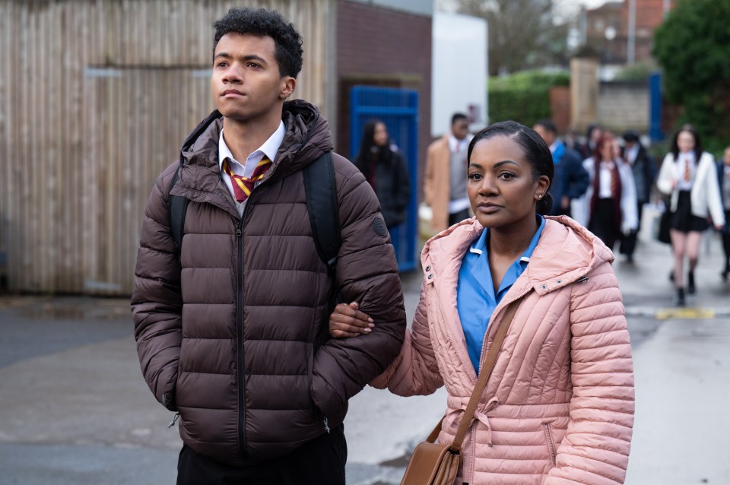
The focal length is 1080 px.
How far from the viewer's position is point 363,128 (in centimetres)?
1139

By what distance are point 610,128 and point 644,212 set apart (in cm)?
1978

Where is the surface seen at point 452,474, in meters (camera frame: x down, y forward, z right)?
(0.62, 2.89, 0.23)

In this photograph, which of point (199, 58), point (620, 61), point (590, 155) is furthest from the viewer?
point (620, 61)

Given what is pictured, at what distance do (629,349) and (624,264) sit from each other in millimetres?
12370

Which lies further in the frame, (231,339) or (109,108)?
(109,108)

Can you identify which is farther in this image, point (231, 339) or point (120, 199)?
point (120, 199)

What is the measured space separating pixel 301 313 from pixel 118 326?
7.12 m

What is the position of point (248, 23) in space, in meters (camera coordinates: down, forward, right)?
(-0.63, 3.08, -0.33)

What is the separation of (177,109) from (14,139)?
1.88 meters

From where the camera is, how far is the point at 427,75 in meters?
14.4

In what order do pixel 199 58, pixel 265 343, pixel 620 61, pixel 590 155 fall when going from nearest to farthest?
pixel 265 343, pixel 199 58, pixel 590 155, pixel 620 61

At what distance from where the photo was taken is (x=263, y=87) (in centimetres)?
310

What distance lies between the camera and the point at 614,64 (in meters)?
61.0

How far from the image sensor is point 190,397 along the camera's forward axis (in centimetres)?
309

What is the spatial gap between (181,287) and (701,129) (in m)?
27.1

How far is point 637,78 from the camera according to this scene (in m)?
45.6

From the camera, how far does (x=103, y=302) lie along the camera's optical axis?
1116 cm

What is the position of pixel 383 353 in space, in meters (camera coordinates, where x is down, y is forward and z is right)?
(0.33, 3.15, 0.05)

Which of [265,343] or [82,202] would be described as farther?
[82,202]

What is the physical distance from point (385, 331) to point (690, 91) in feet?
90.5

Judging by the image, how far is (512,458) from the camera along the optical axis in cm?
286

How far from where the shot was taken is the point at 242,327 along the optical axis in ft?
9.98
